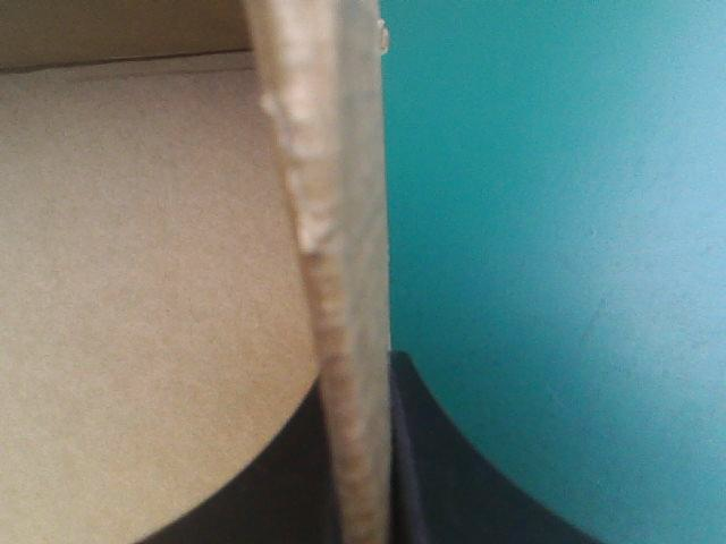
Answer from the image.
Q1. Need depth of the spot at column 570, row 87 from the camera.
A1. Maybe 32.6 cm.

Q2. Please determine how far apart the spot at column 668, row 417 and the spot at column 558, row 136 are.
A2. Approximately 15.7 cm.

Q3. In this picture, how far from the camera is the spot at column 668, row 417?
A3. Depth: 26.5 cm.

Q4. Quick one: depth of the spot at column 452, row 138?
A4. Roughly 35.4 cm from the viewpoint.

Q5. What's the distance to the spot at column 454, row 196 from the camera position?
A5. About 34.5 cm from the camera.

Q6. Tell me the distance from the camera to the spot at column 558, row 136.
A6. Its depth is about 32.2 cm.

